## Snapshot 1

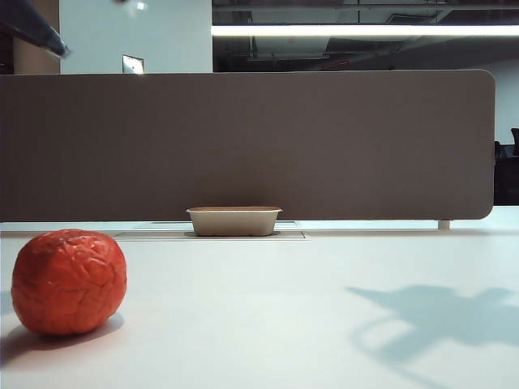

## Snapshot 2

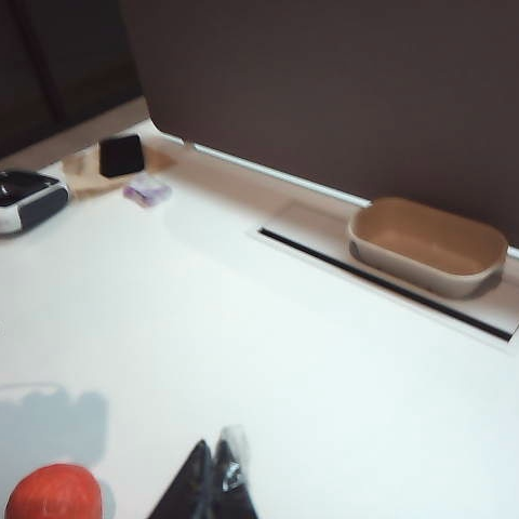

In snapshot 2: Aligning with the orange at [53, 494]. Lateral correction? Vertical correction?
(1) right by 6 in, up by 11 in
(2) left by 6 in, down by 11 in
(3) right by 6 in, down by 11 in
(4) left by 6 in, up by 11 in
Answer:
(2) left by 6 in, down by 11 in
